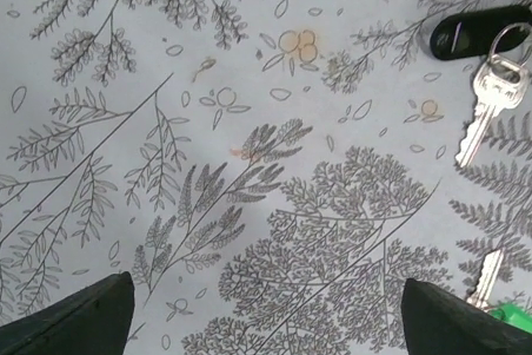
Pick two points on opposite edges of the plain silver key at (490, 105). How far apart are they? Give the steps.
Real span ≈ 5.3 cm
Edge pixels: (465, 165), (510, 60)
Apparent span = sqrt((510 - 465)^2 + (165 - 60)^2) = 114 px
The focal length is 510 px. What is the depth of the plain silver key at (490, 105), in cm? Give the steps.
Depth = focal length * real span / apparent span = 510 * 5.3 / 114 = 23.7 cm
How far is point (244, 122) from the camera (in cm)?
22.7
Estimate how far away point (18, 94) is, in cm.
21.4
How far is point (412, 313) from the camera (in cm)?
14.0
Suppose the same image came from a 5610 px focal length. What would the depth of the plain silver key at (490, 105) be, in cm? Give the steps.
Depth = focal length * real span / apparent span = 5610 * 5.3 / 114 = 260.8 cm
